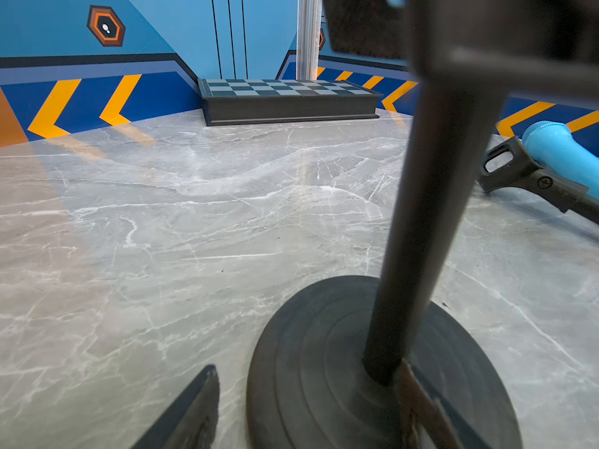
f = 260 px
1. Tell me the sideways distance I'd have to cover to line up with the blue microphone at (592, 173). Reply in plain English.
For the blue microphone at (592, 173): 298 millimetres right.
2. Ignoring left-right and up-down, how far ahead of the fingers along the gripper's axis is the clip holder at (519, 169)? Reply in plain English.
186 millimetres in the pointing direction.
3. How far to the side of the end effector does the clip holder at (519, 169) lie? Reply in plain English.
My estimate is 201 millimetres right.
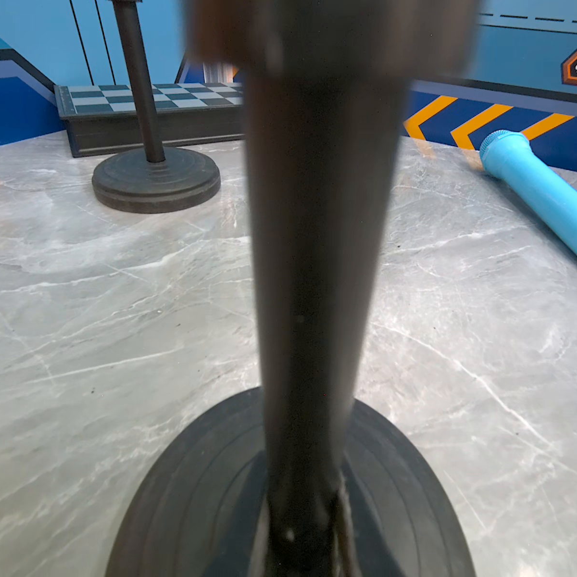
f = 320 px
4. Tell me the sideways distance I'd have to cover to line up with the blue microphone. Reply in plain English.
For the blue microphone: 229 millimetres right.
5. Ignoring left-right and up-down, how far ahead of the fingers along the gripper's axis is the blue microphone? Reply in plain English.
235 millimetres in the pointing direction.
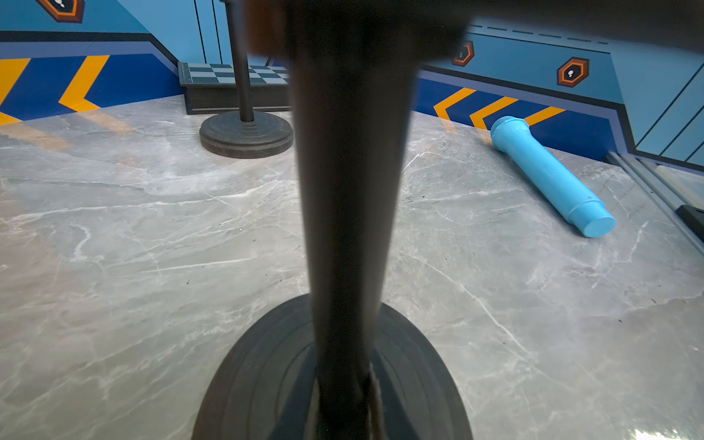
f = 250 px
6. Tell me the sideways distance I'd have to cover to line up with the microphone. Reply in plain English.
For the microphone: 239 millimetres right.
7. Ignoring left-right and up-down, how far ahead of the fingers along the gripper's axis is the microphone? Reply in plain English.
215 millimetres in the pointing direction.
